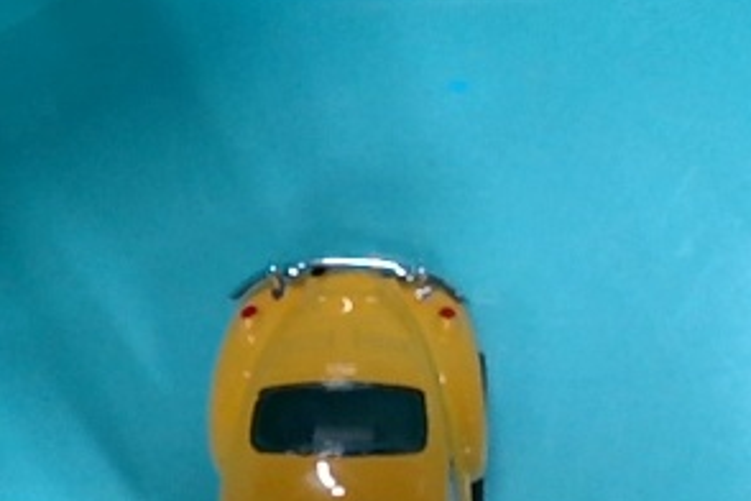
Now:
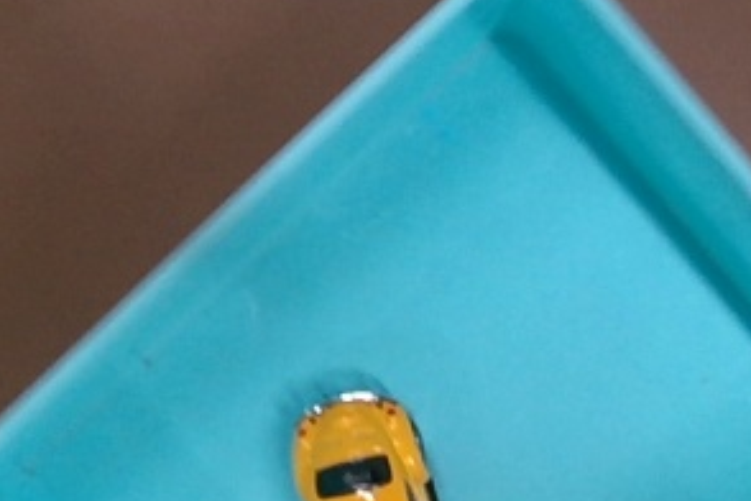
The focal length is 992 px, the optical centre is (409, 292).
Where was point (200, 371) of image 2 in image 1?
[77, 119]
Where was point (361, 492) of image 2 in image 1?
[345, 467]
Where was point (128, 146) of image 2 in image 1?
out of view
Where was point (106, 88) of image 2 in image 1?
out of view
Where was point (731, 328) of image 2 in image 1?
out of view
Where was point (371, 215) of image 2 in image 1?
out of view
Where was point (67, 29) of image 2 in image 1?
out of view
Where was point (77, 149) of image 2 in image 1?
out of view
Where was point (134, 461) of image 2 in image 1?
out of view
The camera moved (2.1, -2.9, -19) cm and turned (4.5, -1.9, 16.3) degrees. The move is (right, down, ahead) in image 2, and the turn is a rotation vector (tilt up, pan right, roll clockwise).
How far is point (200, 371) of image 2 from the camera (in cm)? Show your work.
Same point in image 1: (77, 119)
Lens distortion: small
Without the rotation = (77, 119) rotated by (-4.5, 1.9, -16.3) degrees = (91, 292)
Shift in x = 91 - 200 = -109 px
Pixels from centre = 91 - 409 = -318 px
Depth = (focal length × move right - pixels from centre × move ahead) / shift = (992 × 2.1 - (-318) × (-19)) / (-109) = (2083.2 - 6042) / (-109) = -3958.8 / (-109) = 36.3 cm
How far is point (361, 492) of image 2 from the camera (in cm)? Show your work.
Same point in image 1: (345, 467)
Lens distortion: small
Without the rotation = (345, 467) rotated by (-4.5, 1.9, -16.3) degrees = (440, 554)
Shift in x = 440 - 361 = 79 px
Pixels from centre = 440 - 409 = 31 px
Depth = (focal length × move right - pixels from centre × move ahead) / shift = (992 × 2.1 - 31 × (-19)) / 79 = (2083.2 - (-589)) / 79 = 2672.2 / 79 = 33.8 cm
